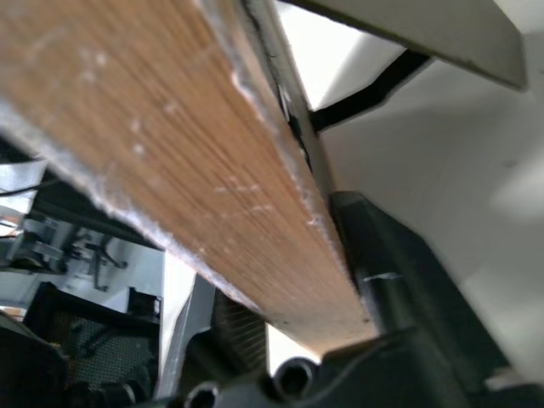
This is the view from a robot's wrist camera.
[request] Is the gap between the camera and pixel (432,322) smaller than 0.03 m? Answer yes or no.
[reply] no
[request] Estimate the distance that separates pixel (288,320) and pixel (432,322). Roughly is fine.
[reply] approx. 0.03 m
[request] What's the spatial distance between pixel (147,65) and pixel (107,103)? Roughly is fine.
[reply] approx. 0.01 m
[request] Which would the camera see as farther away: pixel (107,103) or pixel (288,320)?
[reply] pixel (288,320)
